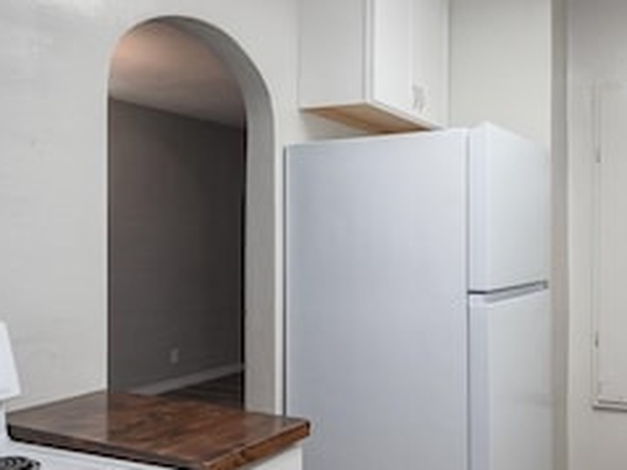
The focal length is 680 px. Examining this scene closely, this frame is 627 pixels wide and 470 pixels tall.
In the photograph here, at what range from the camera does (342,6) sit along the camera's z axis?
2392mm

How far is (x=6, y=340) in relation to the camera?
56.7 inches

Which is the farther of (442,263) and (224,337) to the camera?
(224,337)

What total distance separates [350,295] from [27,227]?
106cm

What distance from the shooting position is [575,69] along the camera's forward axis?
9.77 feet

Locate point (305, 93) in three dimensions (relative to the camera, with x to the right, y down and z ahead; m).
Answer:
(-0.01, -0.51, 2.45)

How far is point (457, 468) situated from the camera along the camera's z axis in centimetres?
208

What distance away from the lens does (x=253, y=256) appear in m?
2.44

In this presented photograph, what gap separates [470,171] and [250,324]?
0.96 m

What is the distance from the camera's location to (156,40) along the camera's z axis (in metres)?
3.89

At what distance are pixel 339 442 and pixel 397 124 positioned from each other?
4.20ft

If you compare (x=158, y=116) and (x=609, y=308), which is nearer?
(x=609, y=308)

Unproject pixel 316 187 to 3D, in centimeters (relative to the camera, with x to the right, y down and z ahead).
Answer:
(3, -16, 235)

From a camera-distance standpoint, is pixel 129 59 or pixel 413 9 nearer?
pixel 413 9

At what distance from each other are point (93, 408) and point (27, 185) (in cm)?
52

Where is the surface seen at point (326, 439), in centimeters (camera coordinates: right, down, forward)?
(6, 70, 232)

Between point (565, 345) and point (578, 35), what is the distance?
1403 millimetres

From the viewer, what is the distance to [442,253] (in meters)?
2.11

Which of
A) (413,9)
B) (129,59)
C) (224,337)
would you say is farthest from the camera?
(224,337)

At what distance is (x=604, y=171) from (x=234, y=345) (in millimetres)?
4830

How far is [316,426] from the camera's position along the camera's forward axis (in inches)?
92.7

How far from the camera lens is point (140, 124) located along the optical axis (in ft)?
19.8

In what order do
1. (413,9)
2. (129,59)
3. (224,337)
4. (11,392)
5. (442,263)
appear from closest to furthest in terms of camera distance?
(11,392) < (442,263) < (413,9) < (129,59) < (224,337)
